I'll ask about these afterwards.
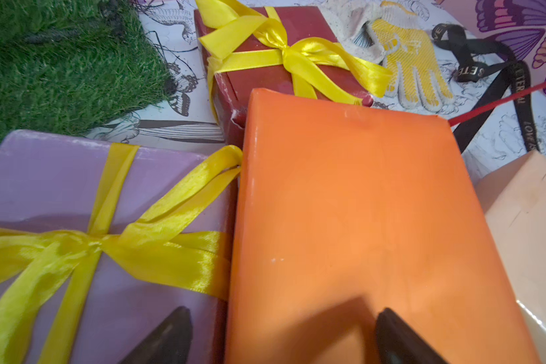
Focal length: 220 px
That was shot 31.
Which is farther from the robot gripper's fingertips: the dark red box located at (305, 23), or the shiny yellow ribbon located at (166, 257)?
The dark red box
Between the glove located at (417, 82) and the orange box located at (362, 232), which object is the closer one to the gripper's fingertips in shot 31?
The orange box
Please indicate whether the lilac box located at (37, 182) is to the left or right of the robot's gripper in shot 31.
Left
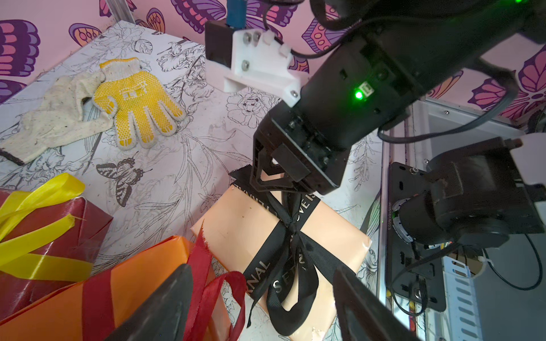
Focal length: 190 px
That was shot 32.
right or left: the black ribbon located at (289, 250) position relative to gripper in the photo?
Right
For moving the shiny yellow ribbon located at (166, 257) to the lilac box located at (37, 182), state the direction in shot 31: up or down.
Up
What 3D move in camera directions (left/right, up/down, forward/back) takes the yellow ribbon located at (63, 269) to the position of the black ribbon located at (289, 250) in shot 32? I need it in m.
Right by 0.231 meters; up by 0.014 meters; forward by 0.011 meters
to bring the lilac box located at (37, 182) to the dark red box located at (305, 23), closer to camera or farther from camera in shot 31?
Farther
